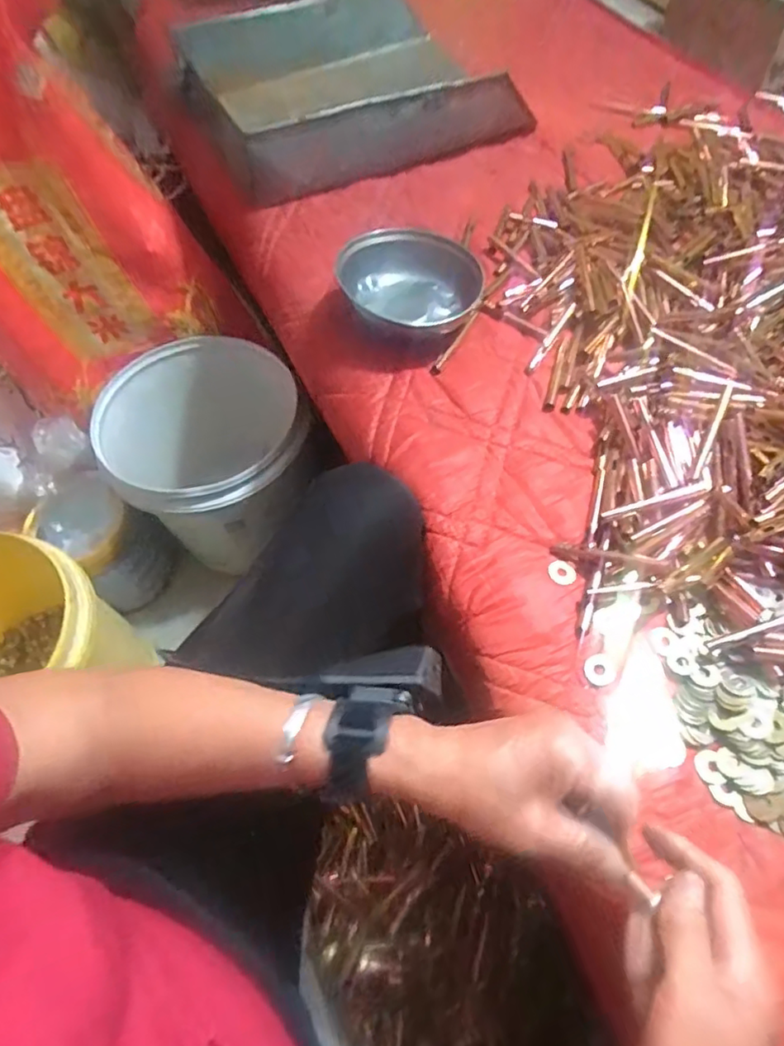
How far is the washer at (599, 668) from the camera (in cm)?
42.2
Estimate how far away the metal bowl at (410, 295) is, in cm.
57.5
